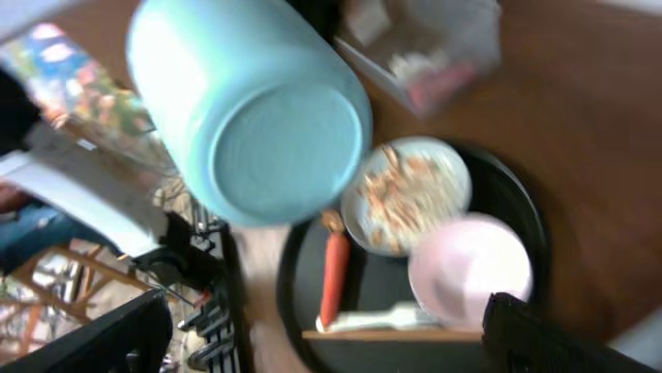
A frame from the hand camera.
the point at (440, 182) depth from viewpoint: 0.465 meters
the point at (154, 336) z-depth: 0.086 meters
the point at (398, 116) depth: 0.601 meters
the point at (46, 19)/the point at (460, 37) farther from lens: the point at (460, 37)
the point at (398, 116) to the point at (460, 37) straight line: 0.158 meters
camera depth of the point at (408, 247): 0.443 meters
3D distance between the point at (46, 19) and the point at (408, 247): 0.429 meters
